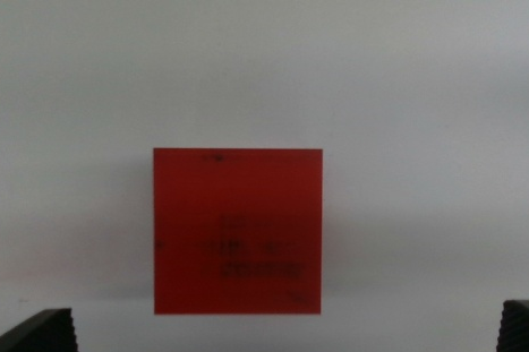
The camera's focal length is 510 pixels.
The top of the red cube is 5.7 cm above the table.
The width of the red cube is 4.9 cm.
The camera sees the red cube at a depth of 15.0 cm.
